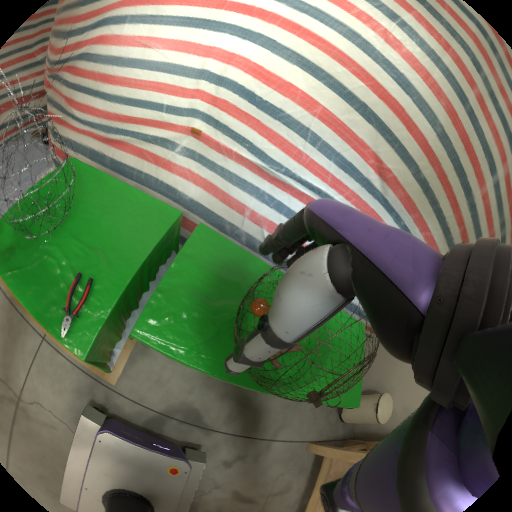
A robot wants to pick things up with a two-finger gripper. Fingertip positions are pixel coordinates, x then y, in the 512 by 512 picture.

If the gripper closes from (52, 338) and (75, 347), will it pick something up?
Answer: No

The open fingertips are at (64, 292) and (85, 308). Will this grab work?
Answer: Yes

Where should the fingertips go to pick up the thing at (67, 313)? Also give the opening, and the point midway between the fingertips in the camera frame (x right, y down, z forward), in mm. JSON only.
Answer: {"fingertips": [[63, 294], [85, 310]], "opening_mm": 88, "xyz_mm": [-524, 134, 390]}

